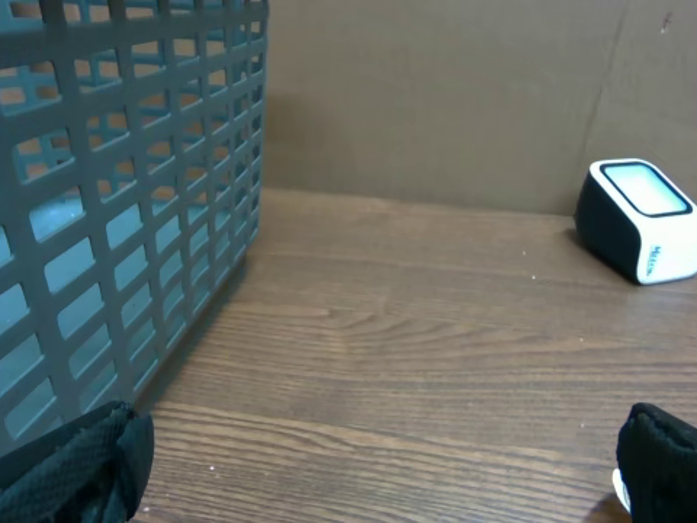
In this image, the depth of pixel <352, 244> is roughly 51.5 centimeters.
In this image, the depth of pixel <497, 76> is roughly 53.0 centimeters.
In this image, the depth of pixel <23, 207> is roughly 16.1 centimeters.
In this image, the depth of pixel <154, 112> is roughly 23.4 centimeters.
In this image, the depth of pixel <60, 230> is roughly 17.9 centimeters.
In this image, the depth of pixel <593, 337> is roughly 38.4 centimeters.
